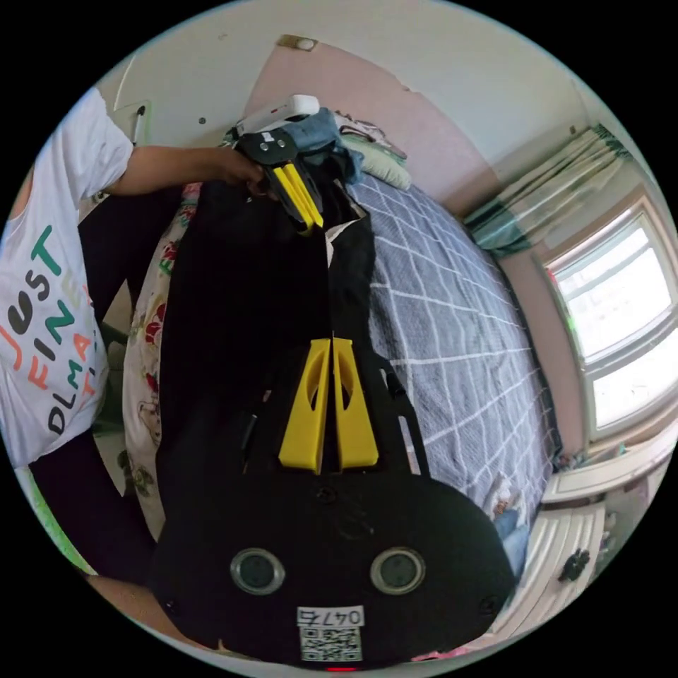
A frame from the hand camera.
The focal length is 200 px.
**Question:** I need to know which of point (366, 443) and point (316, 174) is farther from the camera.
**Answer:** Point (316, 174).

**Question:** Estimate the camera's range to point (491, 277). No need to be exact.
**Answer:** Approximately 104 centimetres.

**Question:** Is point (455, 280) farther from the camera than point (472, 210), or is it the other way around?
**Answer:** Point (472, 210).

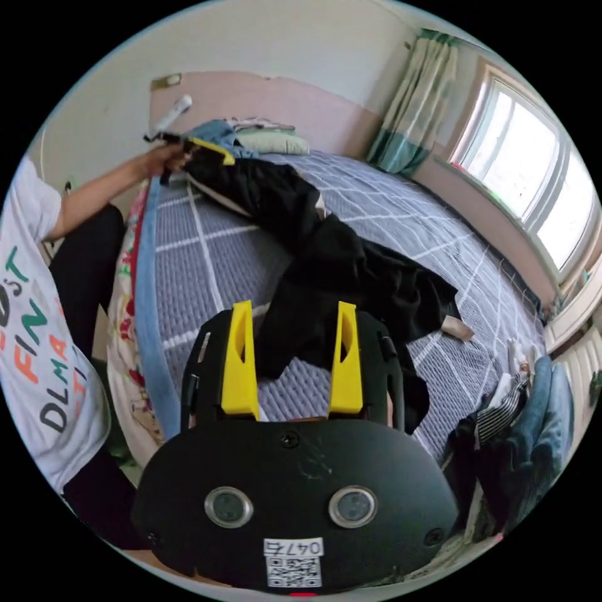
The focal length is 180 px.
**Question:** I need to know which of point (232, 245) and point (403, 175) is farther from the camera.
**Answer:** Point (403, 175).

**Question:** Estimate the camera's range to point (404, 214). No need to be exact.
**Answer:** Approximately 55 centimetres.

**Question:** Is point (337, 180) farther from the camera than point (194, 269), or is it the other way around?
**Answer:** Point (337, 180).

